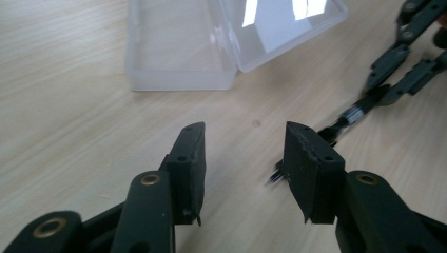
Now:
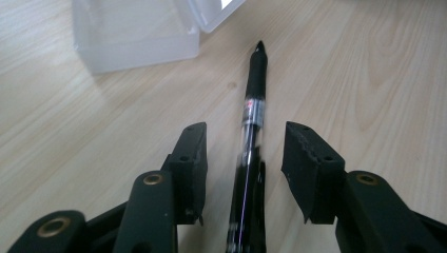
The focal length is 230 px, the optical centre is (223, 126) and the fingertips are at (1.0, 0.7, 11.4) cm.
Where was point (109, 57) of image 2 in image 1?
[149, 79]
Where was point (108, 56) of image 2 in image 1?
[149, 78]
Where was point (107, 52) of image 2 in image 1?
[150, 74]
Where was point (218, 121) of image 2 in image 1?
[240, 156]
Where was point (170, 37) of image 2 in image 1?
[209, 71]
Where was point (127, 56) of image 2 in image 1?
[167, 80]
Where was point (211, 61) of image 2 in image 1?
[240, 96]
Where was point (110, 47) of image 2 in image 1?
[152, 71]
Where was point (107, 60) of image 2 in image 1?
[147, 81]
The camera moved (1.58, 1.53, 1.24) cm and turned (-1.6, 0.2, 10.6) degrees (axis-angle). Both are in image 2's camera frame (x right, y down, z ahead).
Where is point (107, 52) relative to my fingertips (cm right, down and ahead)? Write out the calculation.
In image 1: (150, 74)
Lens distortion: small
Without the rotation = (150, 74) rotated by (1.6, -0.2, -10.6) degrees = (140, 82)
Shift in x = 140 - 107 = 33 px
Pixels from centre = 140 - 223 = -83 px
Depth = (focal length × move right - pixels from centre × move ahead) / shift = (230 × 1.58 - (-83) × 1.24) / 33 = (363.4 - (-102.92)) / 33 = 466.32 / 33 = 14.1 cm
Right of the camera = (x - centre x) × depth / focal length = (107 - 223) × 14.1 / 230 = -7.1 cm
Down from the camera = (y - centre y) × depth / focal length = (52 - 126) × 14.1 / 230 = -4.5 cm
From the fingertips = (right, down, depth) - fingertips = (-7.1, -4.5, 14.1) - (1.0, 0.7, 11.4) = (-8.1, -5.2, 2.7) cm
Would closing now pinch that exact spot? no
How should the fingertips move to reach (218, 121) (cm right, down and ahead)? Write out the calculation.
In image 1: (240, 156)
Lens distortion: small
Without the rotation = (240, 156) rotated by (1.6, -0.2, -10.6) degrees = (244, 146)
Shift in x = 244 - 218 = 26 px
Pixels from centre = 244 - 223 = 21 px
Depth = (focal length × move right - pixels from centre × move ahead) / shift = (230 × 1.58 - 21 × 1.24) / 26 = (363.4 - 26.04) / 26 = 337.36 / 26 = 13.0 cm
Right of the camera = (x - centre x) × depth / focal length = (218 - 223) × 13.0 / 230 = -0.3 cm
Down from the camera = (y - centre y) × depth / focal length = (121 - 126) × 13.0 / 230 = -0.3 cm
From the fingertips = (right, down, depth) - fingertips = (-0.3, -0.3, 13.0) - (1.0, 0.7, 11.4) = (-1.3, -1.0, 1.6) cm
Would closing now pinch that exact spot? no
